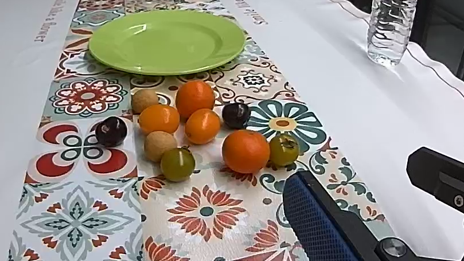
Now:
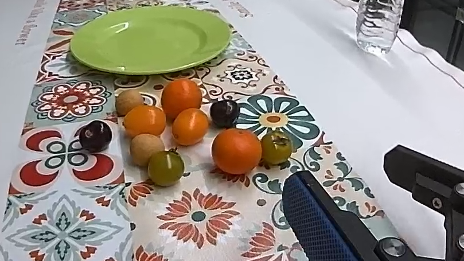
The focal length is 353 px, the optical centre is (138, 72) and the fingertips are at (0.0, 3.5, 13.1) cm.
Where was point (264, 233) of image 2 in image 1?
[268, 230]
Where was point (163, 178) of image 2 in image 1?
[174, 173]
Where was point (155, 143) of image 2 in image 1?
[169, 140]
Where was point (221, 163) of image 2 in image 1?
[230, 162]
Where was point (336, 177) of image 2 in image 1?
[340, 181]
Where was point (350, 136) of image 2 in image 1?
[359, 143]
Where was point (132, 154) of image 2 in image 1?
[145, 150]
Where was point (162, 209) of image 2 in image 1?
[172, 203]
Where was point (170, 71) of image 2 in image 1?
[185, 73]
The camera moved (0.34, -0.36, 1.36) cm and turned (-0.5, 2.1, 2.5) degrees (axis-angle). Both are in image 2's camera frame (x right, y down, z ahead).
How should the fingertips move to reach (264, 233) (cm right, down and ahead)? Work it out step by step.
Same point in image 1: (268, 230)
Lens distortion: too large to triangulate
Depth: about 21.5 cm
Right of the camera: about 8.7 cm
Down from the camera: about 11.1 cm
From the fingertips = (right, down, depth) - fingertips = (8.7, 11.1, 21.5) - (0.0, 3.5, 13.1) = (8.7, 7.6, 8.4) cm
Would the fingertips close on that exact spot? no
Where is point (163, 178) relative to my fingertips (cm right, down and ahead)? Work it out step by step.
Same point in image 1: (174, 173)
Lens distortion: small
Corrected for the turn = (174, 173) rotated by (0.5, -2.1, -2.5) degrees = (165, 168)
Shift in y = 168 - 178 = -10 px
Pixels from centre = 168 - 72 = 96 px
Depth = (focal length * move down - pixels from centre * move ahead) / shift = (353 * (-0.36) - 96 * 1.36) / (-10) = (-127.08 - 130.56) / (-10) = -257.64 / (-10) = 25.8 cm
Right of the camera: about 1.9 cm
Down from the camera: about 8.0 cm
From the fingertips = (right, down, depth) - fingertips = (1.9, 8.0, 25.8) - (0.0, 3.5, 13.1) = (1.9, 4.5, 12.7) cm
Would the fingertips close on that exact spot? no
